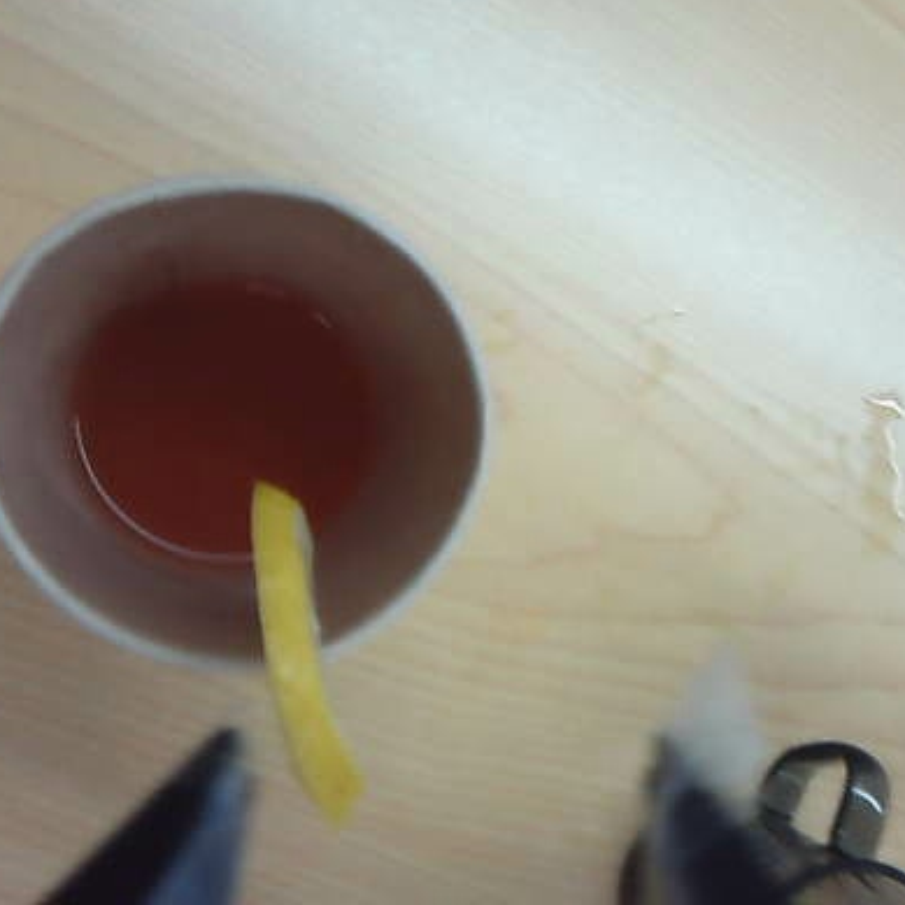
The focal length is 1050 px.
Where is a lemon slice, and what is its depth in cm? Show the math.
Position in the image: (322, 759)
Opposite edges: (262, 482), (335, 823)
Size in pixels = sqrt((335 - 262)^2 + (823 - 482)^2) = 349 px
Actual size ≈ 4.8 cm
Depth = focal length * actual size / size in pixels = 1050 * 4.8 / 349 = 14.4 cm
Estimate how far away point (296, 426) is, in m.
0.237
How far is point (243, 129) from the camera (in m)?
0.255
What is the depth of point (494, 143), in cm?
27.6
